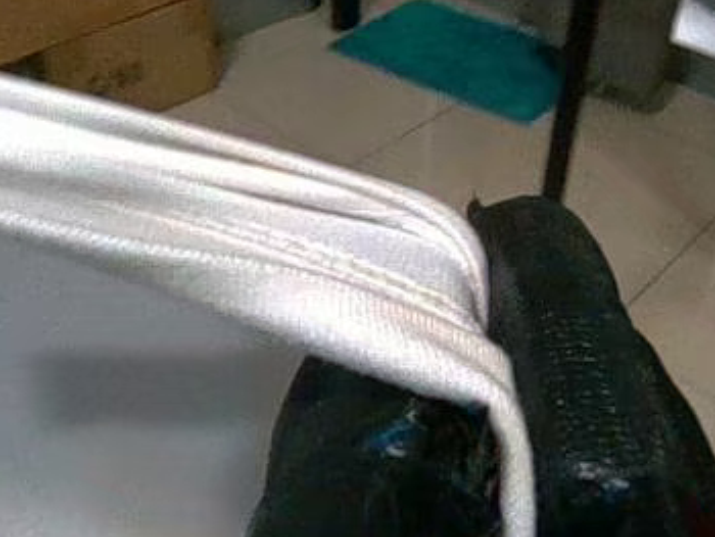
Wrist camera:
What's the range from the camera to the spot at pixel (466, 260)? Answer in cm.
7.9 centimeters.

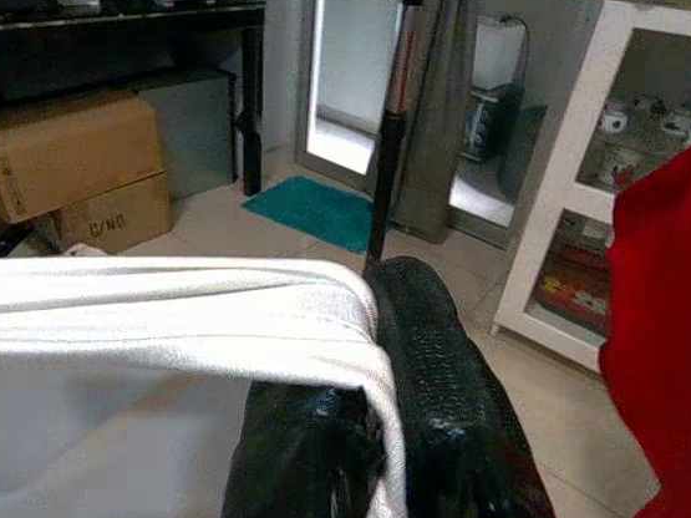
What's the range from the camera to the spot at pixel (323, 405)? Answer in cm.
6.2 centimeters.

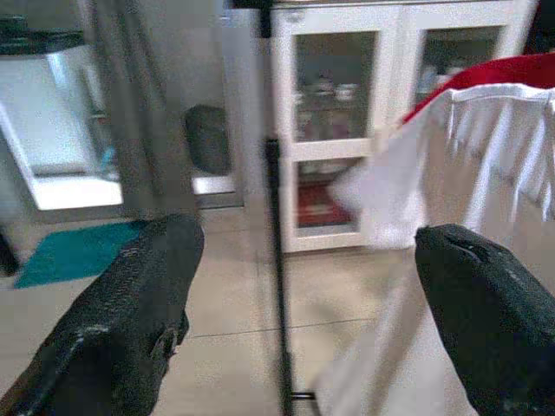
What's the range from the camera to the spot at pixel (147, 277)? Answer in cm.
6.8 centimeters.

